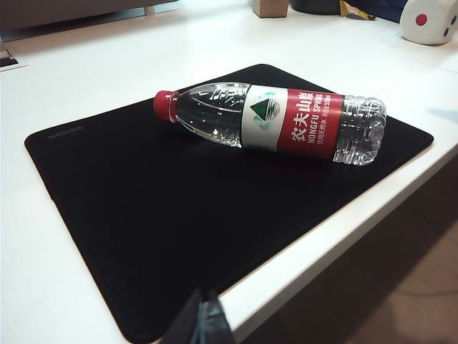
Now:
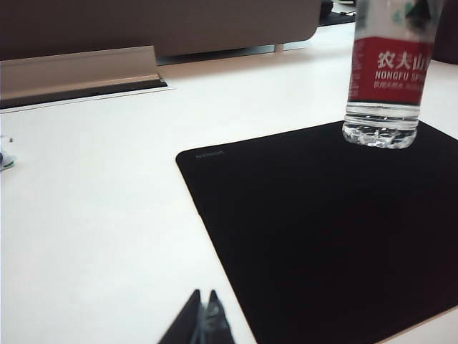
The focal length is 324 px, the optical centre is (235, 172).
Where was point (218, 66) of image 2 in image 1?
[81, 35]
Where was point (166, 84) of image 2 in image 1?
[16, 62]
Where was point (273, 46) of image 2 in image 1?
[142, 9]
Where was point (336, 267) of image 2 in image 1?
[196, 221]
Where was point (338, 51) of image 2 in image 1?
[211, 10]
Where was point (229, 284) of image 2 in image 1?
[83, 263]
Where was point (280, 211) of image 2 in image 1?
[143, 178]
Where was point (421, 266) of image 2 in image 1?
[273, 203]
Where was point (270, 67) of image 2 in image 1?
[140, 31]
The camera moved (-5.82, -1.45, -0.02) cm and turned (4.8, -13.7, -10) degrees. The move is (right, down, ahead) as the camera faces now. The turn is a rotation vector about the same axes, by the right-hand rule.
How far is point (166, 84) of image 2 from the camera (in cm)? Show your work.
Same point in image 1: (16, 62)
Lens distortion: small
With the camera's turn undone = (16, 62) rotated by (-4.8, 13.7, 10) degrees = (135, 77)
Shift in x = 135 − 166 = -31 px
Pixels from centre = 135 − 235 = -100 px
Depth = (focal length × move right − pixels from centre × move ahead) / shift = (324 × (-5.82) − (-100) × (-0.02)) / (-31) = (-1885.68 − 2) / (-31) = -1887.68 / (-31) = 60.9 cm
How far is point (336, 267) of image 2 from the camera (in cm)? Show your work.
Same point in image 1: (196, 221)
Lens distortion: small
With the camera's turn undone = (196, 221) rotated by (-4.8, 13.7, 10) degrees = (263, 248)
Shift in x = 263 − 336 = -73 px
Pixels from centre = 263 − 235 = 28 px
Depth = (focal length × move right − pixels from centre × move ahead) / shift = (324 × (-5.82) − 28 × (-0.02)) / (-73) = (-1885.68 − (-0.56)) / (-73) = -1885.12 / (-73) = 25.8 cm
